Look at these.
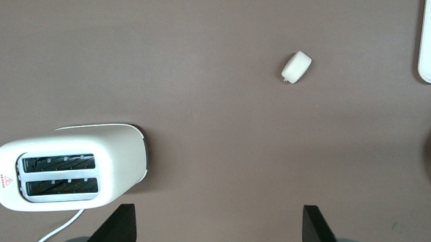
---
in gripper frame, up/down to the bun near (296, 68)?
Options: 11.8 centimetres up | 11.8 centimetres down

11.8 centimetres up

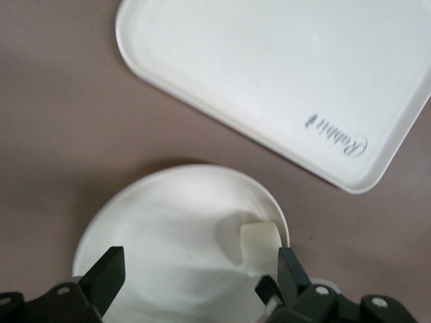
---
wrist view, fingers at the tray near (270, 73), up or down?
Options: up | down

up

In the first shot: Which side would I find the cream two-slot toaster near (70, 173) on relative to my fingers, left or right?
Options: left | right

left

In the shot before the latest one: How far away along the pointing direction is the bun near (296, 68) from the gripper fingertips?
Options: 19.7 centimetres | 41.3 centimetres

41.3 centimetres

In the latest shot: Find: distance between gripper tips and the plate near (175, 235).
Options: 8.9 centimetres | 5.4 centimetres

8.9 centimetres

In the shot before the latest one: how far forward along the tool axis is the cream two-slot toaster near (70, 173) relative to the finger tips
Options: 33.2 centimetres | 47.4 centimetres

33.2 centimetres

